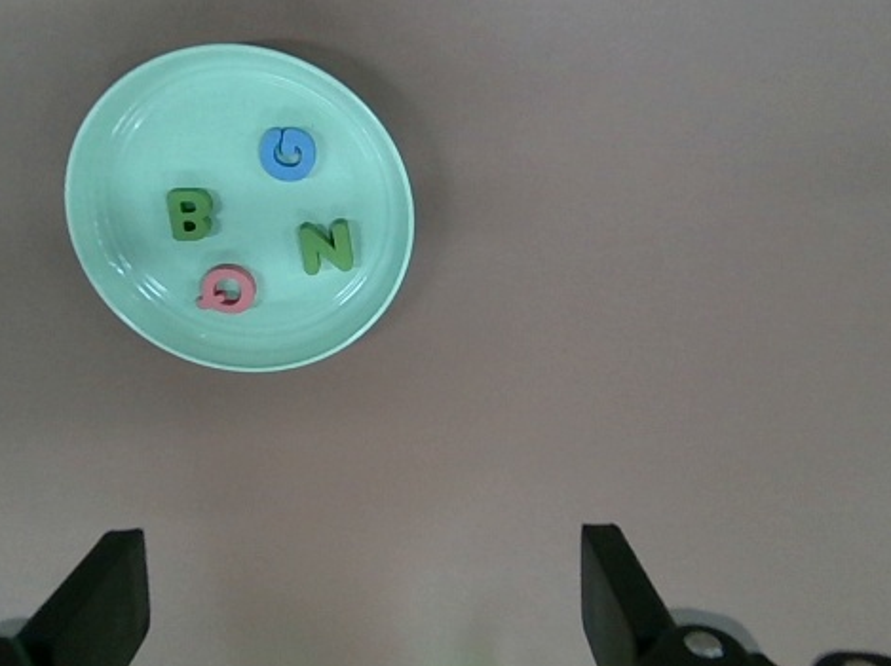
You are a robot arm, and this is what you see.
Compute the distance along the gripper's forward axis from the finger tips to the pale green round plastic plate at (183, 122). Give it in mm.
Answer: approximately 270 millimeters
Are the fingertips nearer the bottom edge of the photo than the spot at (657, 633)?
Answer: no
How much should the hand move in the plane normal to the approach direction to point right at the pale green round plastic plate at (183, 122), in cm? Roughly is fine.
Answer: left 12 centimeters; up 11 centimeters
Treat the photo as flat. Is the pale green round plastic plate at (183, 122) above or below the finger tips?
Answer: above
